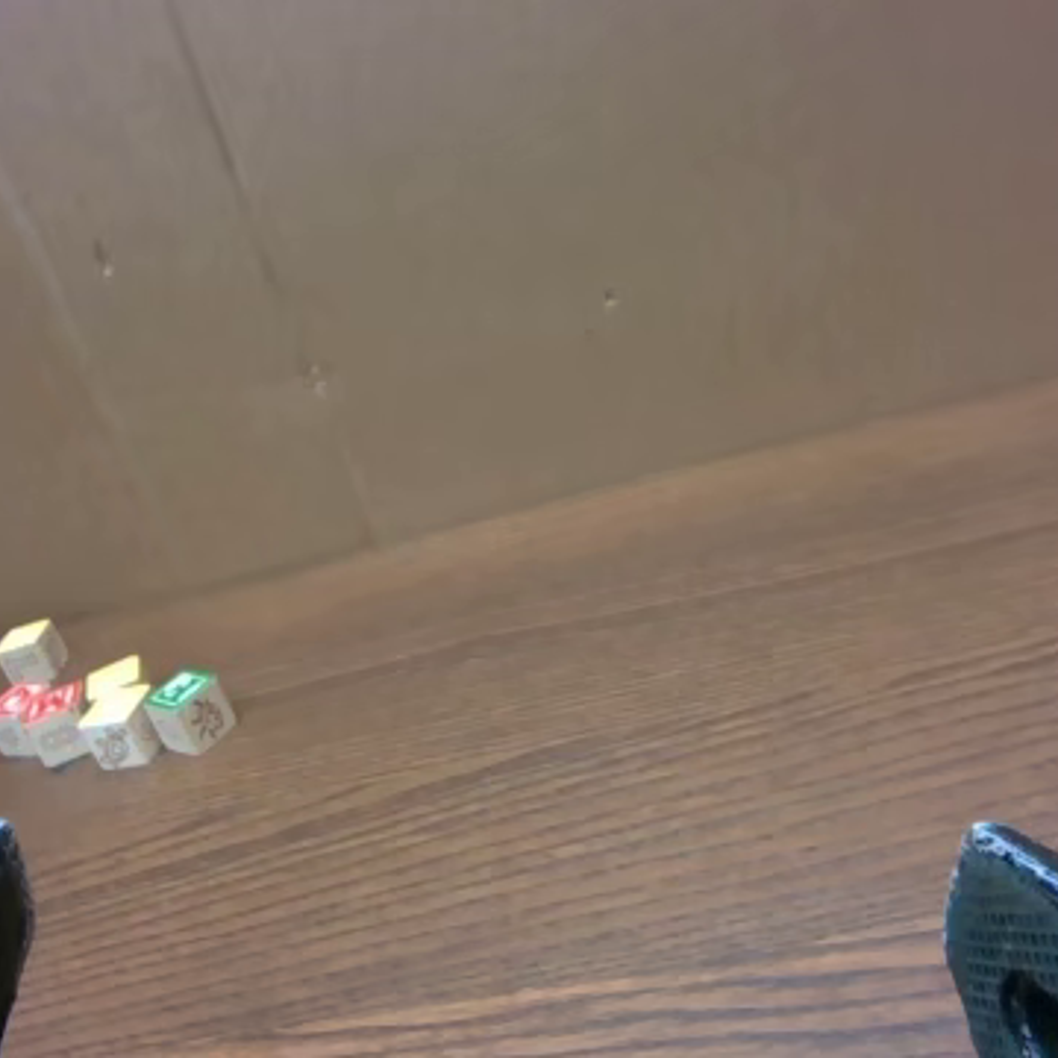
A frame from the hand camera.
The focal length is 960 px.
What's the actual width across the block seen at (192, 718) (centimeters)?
Around 3.7 cm across.
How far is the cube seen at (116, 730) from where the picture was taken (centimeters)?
The cube seen at (116, 730) sits about 48.7 cm away.
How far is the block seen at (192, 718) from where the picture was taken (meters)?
The block seen at (192, 718) sits about 0.482 m away.
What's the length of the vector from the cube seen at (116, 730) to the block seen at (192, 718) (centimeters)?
roughly 4.2 cm
